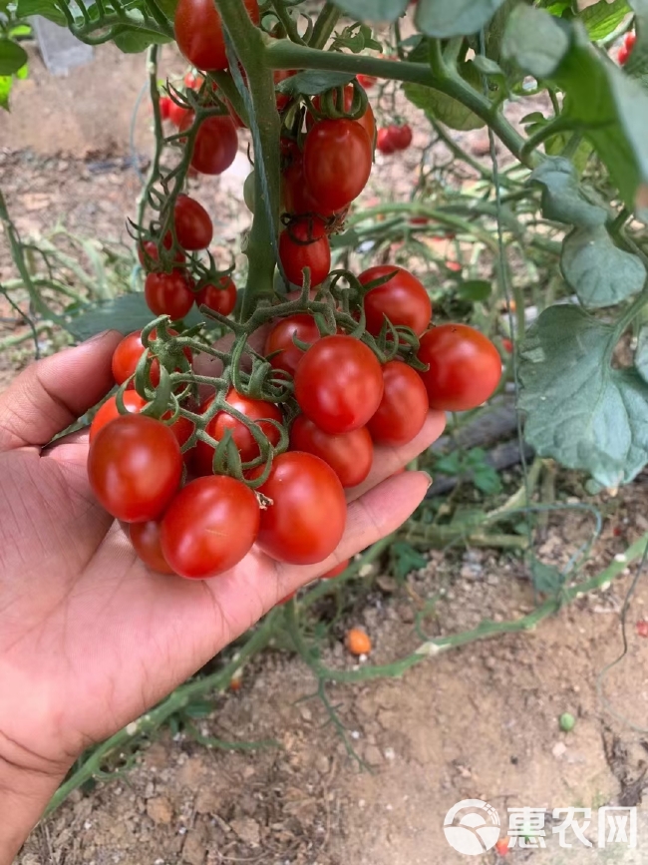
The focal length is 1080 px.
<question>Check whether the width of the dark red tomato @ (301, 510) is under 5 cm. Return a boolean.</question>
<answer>True</answer>
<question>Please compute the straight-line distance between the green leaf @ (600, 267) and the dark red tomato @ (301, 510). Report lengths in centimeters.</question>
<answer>The green leaf @ (600, 267) and the dark red tomato @ (301, 510) are 11.7 cm apart.</answer>
